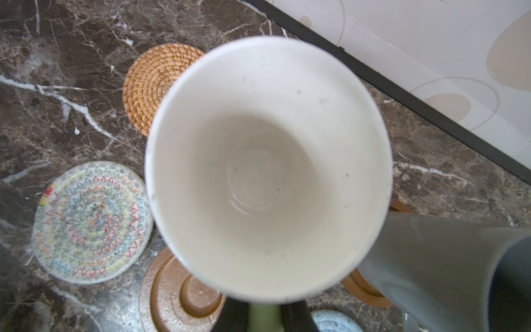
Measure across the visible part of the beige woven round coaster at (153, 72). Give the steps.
Actual size: about 9.3 cm
Edges: (128, 116), (178, 43)
Size in pixels = sqrt((178 - 128)^2 + (116 - 43)^2) = 88 px
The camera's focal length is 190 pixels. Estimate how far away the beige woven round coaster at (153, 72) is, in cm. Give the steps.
Distance = focal length * actual size / size in pixels = 190 * 9.3 / 88 = 20.1 cm
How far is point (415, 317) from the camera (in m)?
0.135
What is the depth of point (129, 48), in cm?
20.7
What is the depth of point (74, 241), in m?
0.174
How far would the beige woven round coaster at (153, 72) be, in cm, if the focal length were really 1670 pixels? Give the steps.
Distance = focal length * actual size / size in pixels = 1670 * 9.3 / 88 = 176.5 cm
